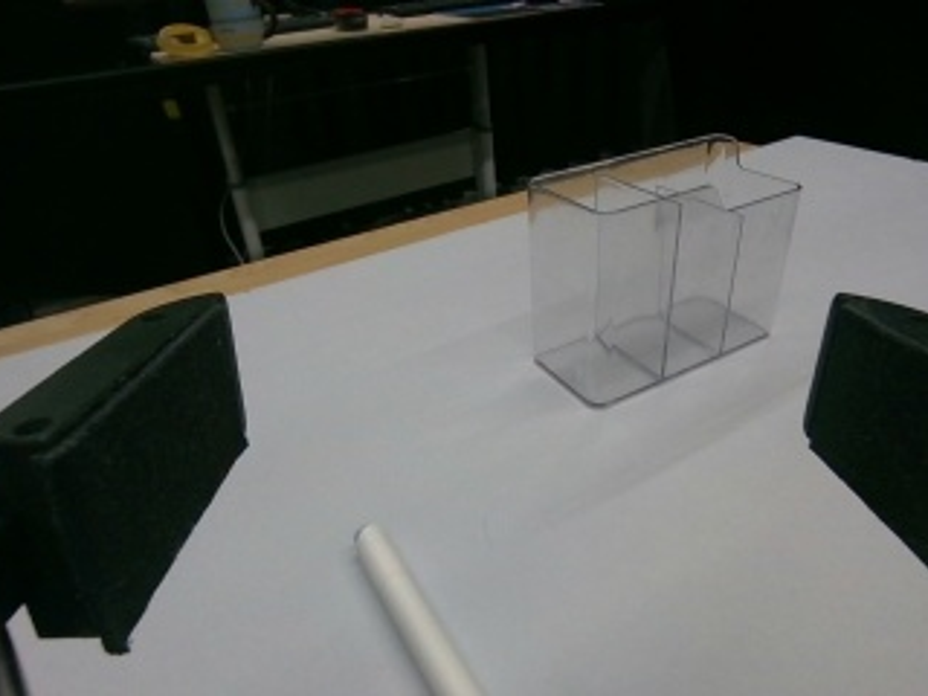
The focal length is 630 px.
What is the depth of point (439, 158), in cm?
199.5
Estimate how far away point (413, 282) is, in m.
0.45
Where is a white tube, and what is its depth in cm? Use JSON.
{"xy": [427, 642], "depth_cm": 20.3}
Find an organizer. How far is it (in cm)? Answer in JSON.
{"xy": [659, 224], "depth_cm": 27.6}
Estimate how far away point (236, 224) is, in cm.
187.6
